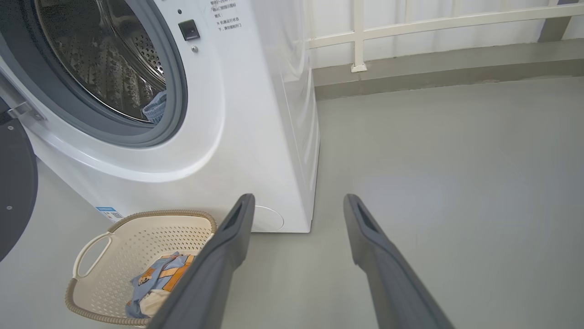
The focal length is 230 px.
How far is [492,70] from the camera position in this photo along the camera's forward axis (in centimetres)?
83.3

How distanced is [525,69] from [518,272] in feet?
2.804

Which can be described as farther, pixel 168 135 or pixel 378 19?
pixel 378 19

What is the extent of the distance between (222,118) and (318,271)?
0.362 m

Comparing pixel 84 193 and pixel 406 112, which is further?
pixel 406 112

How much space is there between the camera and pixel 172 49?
0.981ft

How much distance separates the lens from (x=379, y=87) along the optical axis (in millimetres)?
947

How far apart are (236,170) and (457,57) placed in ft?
3.457

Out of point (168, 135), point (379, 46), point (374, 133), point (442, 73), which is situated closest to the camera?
point (168, 135)

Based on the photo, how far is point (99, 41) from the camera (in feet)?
1.777

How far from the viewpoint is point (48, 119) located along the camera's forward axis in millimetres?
416

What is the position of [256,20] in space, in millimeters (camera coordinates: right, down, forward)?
(-39, -161, 248)

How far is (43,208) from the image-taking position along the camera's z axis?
0.723 metres

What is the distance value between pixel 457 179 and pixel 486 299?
288mm

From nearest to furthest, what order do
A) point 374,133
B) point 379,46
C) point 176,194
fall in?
point 176,194
point 374,133
point 379,46

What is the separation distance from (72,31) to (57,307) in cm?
65.6

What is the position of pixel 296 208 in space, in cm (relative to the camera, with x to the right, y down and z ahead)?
(1.1, 9.3, 47.2)

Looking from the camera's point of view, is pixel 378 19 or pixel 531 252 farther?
pixel 378 19

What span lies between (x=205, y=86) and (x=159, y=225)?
38.8 cm

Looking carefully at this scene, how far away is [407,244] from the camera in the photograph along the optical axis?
18.56 inches

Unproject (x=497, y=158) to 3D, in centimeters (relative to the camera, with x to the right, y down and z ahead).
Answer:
(55.4, -1.4, 58.0)

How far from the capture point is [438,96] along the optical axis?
2.830ft

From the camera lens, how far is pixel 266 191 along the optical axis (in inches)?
17.52
